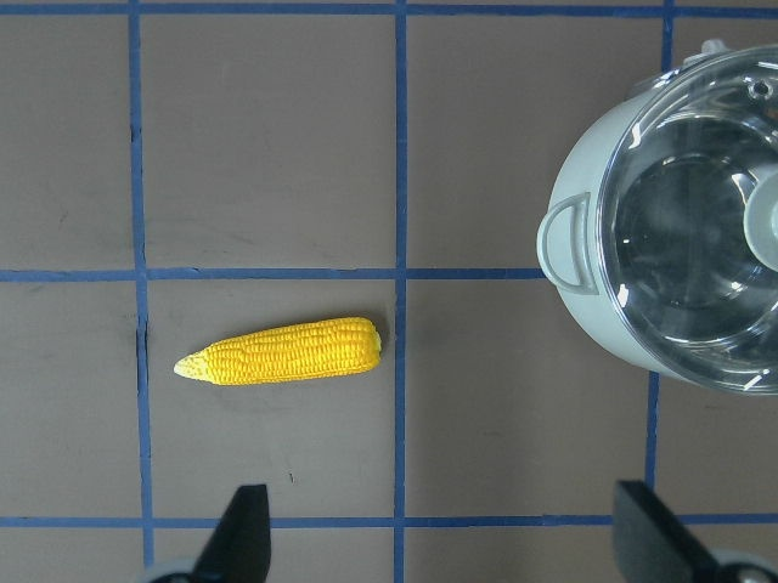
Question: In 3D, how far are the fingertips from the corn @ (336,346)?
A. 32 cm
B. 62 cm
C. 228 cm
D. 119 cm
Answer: A.

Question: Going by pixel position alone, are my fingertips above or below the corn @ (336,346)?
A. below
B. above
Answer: A.

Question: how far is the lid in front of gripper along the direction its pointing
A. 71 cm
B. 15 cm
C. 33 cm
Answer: C.

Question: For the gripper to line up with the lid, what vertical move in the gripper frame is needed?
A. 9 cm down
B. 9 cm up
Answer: B.

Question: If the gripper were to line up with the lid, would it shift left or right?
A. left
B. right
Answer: B.

